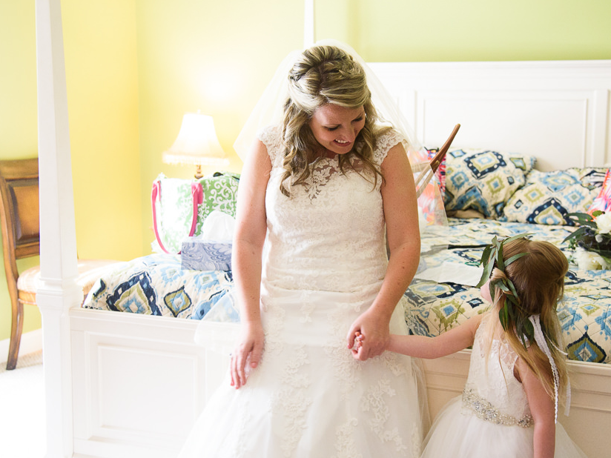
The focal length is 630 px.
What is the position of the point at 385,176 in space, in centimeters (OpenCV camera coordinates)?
(20, -13, 160)

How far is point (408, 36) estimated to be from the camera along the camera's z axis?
3665mm

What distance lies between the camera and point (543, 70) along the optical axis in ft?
10.9

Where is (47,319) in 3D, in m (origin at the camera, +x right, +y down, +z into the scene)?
(-0.79, 0.28, 1.98)

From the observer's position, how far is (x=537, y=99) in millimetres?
3373

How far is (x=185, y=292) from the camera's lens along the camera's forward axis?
189 cm

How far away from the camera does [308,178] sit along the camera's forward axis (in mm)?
1609

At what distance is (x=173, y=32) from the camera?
4.21 m

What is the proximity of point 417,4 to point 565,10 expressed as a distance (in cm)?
81

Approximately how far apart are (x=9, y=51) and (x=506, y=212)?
2711 millimetres

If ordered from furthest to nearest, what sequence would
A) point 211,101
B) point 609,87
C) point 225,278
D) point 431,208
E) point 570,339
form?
1. point 211,101
2. point 609,87
3. point 431,208
4. point 225,278
5. point 570,339

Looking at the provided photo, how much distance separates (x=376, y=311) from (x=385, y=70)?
2.46m

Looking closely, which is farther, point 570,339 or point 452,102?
point 452,102

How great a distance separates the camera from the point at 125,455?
1.94 m

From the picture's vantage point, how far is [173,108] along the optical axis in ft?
14.1

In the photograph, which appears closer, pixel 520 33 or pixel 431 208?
pixel 431 208

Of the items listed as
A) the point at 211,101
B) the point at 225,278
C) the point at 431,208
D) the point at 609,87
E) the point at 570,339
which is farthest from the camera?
the point at 211,101

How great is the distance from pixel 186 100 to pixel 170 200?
2146 millimetres

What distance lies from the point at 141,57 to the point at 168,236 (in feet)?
7.91

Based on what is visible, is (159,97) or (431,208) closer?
(431,208)

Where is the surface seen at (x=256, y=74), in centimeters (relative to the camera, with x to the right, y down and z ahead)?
(-31, -98, 403)

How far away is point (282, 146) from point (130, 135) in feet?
9.50

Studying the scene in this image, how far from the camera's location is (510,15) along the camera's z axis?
3437mm
